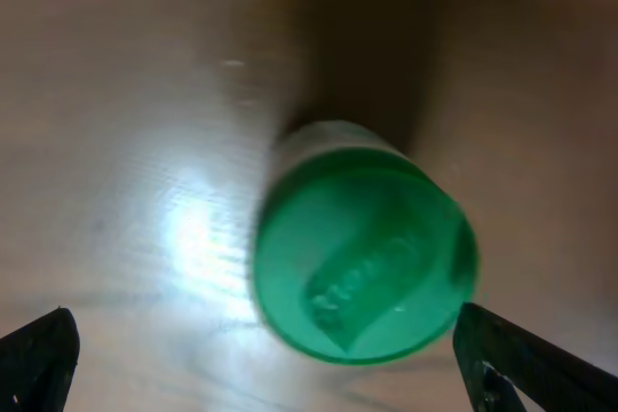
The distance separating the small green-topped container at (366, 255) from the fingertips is thirty-six millimetres.
